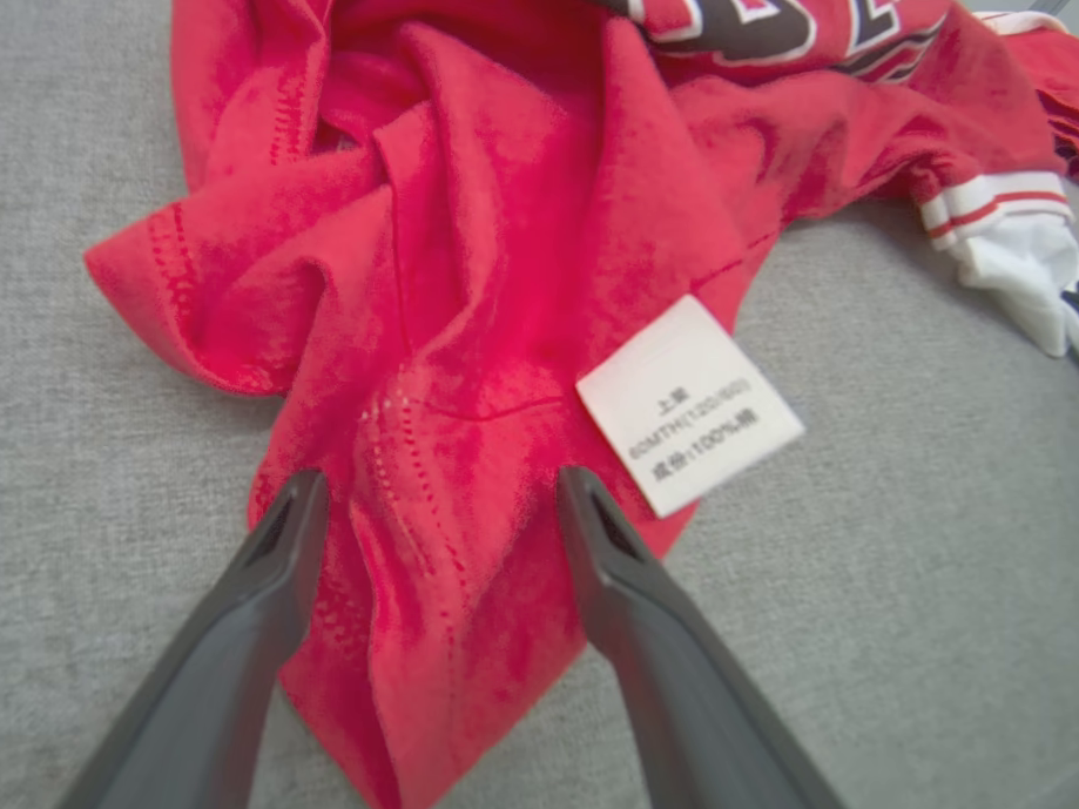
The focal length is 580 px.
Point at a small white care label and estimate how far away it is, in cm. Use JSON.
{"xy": [688, 403], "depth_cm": 9.2}
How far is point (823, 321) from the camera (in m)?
0.176
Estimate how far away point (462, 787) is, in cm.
9.6
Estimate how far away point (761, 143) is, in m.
0.147
